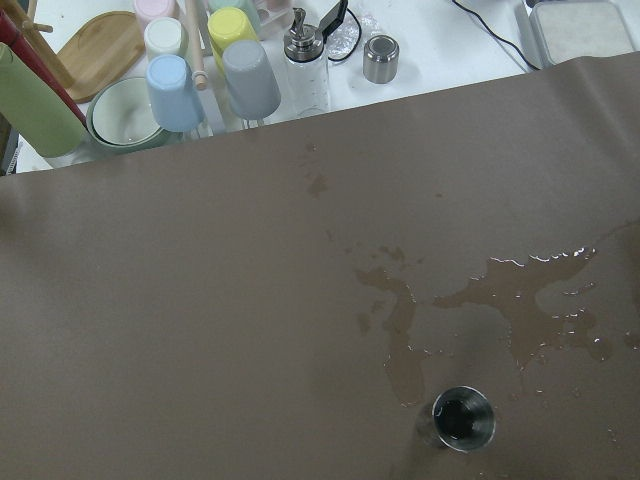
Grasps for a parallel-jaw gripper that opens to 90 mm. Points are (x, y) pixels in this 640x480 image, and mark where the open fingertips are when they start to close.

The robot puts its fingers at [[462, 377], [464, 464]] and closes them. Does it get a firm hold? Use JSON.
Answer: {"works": true}

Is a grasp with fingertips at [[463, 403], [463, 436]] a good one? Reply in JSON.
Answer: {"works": false, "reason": "too_narrow"}

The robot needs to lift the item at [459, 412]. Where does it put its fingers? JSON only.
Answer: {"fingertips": [[443, 377], [483, 462]]}

